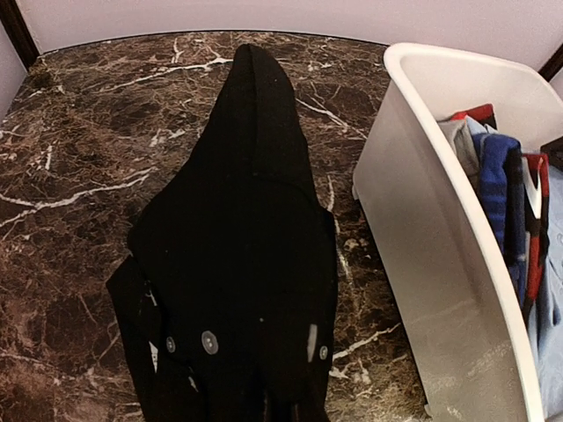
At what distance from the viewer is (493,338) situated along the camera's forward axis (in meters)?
0.137

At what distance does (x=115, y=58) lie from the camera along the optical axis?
39.0cm

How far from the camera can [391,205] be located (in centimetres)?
24.9

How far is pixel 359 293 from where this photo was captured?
0.930 feet

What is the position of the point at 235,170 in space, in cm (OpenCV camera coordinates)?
(-1.4, -1.4, 10.5)

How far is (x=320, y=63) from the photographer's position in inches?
16.65

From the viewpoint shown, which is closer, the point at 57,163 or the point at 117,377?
the point at 117,377

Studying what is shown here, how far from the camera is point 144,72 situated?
37.9 cm

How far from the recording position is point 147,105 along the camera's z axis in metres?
0.352

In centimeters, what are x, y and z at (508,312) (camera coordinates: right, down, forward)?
(11.9, 5.1, 11.5)

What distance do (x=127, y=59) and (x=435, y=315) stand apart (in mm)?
510

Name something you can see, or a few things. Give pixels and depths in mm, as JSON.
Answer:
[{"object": "black shirt", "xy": [237, 246], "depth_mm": 103}, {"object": "bin wall", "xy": [422, 229], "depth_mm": 206}, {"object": "blue striped garment", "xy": [497, 176], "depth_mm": 138}]

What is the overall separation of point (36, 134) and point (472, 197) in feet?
1.578

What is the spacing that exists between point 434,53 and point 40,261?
425 millimetres

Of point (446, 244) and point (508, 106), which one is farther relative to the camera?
point (508, 106)

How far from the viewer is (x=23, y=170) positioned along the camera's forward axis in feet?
0.965

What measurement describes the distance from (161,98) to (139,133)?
63 mm

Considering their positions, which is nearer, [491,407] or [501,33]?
[491,407]
